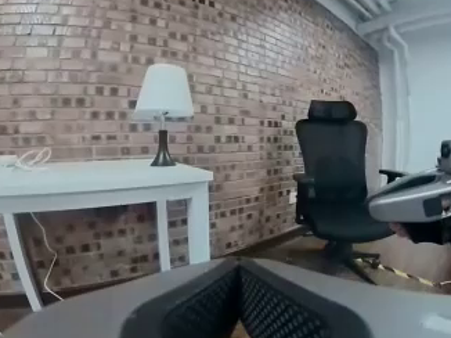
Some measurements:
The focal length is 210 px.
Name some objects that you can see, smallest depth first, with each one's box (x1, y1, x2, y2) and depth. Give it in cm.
white table lamp: [133, 64, 194, 166], 66.0 cm
black office chair: [295, 101, 393, 284], 132.9 cm

